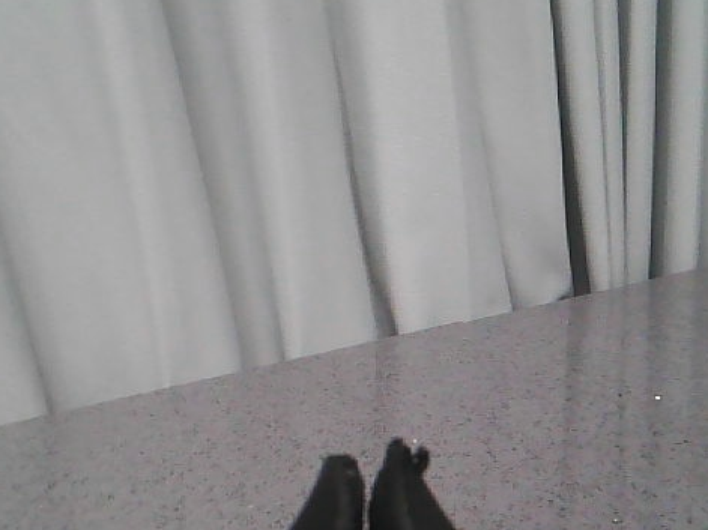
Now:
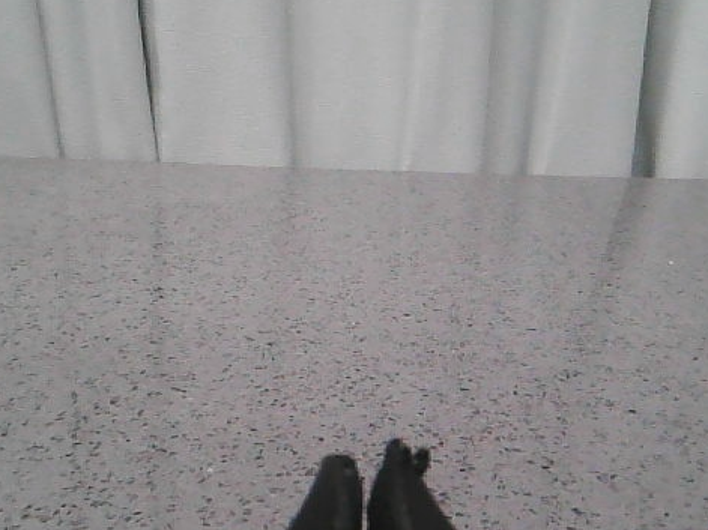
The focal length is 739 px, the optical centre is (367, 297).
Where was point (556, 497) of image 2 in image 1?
out of view
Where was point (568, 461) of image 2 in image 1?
out of view
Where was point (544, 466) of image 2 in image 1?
out of view
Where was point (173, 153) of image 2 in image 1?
out of view
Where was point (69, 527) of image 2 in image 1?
out of view
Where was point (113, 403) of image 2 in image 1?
out of view
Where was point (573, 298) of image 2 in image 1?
hidden
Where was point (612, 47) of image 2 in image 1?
[329, 240]
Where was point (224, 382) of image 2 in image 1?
out of view
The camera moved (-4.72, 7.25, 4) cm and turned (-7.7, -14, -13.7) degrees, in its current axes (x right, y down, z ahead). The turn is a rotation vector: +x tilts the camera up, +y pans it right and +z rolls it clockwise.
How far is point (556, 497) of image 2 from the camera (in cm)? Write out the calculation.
Same point in image 1: out of view, so can't triangulate
Estimated depth ≈ 24.7 cm
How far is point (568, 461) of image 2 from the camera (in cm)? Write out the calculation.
Same point in image 1: out of view, so can't triangulate
Estimated depth ≈ 26.6 cm
